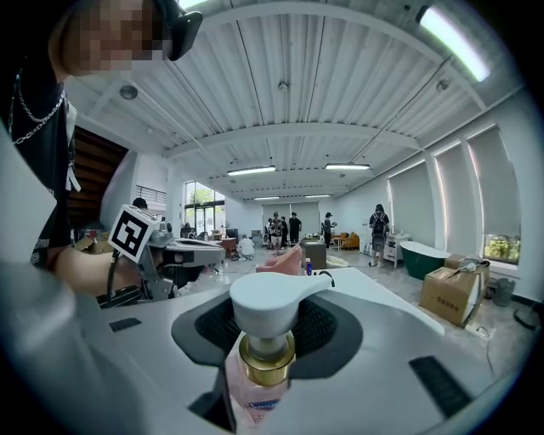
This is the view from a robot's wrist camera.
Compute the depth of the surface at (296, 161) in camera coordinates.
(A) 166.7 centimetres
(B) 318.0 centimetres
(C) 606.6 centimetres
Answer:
B
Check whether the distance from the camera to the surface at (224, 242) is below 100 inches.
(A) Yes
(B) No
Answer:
B
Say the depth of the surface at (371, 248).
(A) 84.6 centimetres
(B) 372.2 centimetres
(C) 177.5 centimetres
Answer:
B
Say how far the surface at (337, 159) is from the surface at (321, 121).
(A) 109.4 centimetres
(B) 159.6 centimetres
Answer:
B
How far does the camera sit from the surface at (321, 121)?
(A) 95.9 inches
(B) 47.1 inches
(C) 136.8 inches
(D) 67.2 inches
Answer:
D
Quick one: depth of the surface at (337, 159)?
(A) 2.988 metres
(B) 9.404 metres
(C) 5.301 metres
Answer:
A
